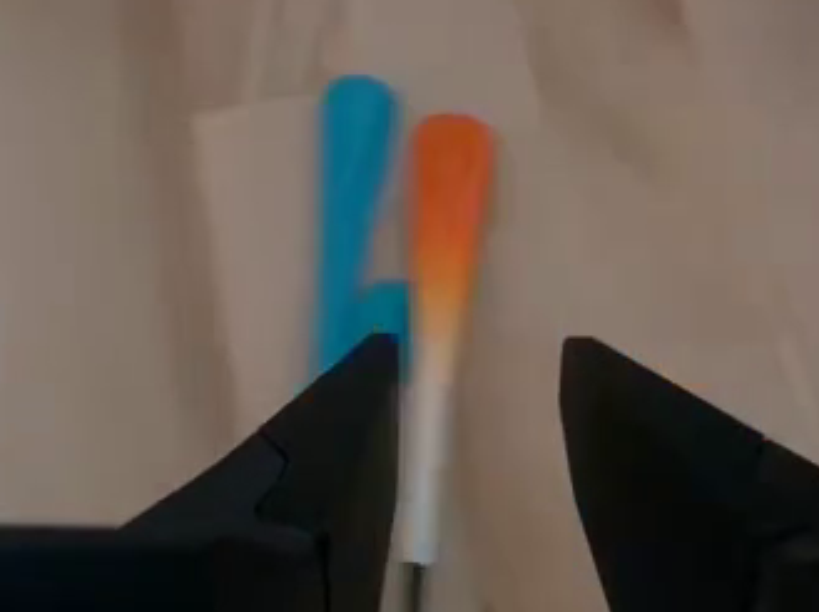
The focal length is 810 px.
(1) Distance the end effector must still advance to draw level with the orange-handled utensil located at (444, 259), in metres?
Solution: 0.079
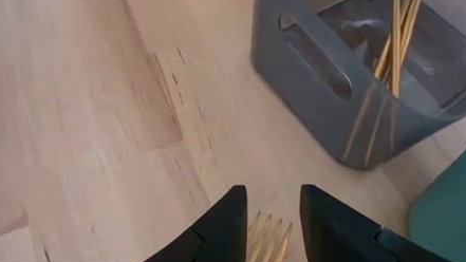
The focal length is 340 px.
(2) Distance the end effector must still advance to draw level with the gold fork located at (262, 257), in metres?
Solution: 0.057
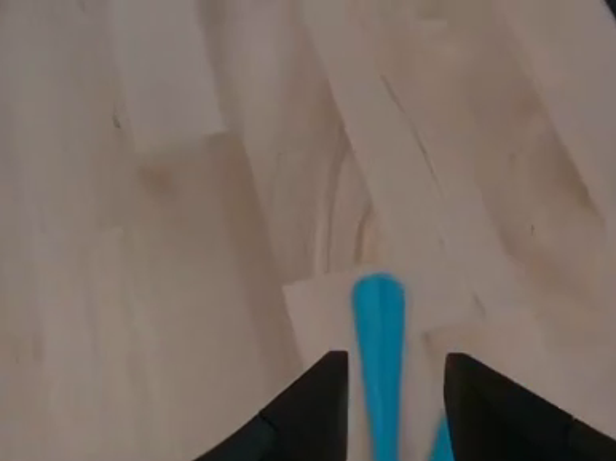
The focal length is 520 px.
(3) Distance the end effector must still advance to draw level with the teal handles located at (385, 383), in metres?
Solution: 0.066
